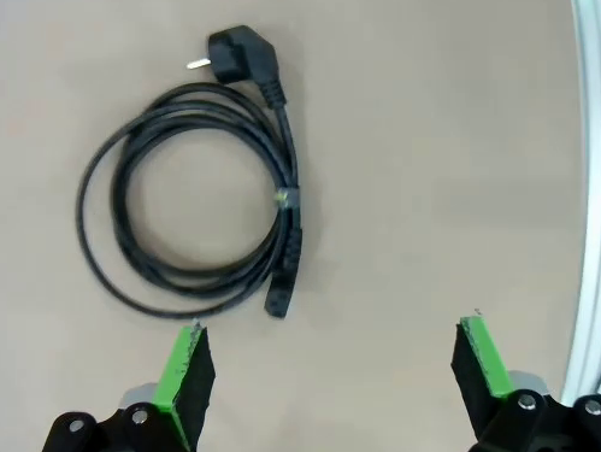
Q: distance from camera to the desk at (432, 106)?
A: 293 millimetres.
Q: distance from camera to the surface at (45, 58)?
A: 296 millimetres.
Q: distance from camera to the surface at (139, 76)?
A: 297 millimetres.
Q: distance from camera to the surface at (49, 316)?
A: 330 millimetres.
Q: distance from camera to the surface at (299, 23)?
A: 287 millimetres.
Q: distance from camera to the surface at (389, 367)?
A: 325 millimetres.
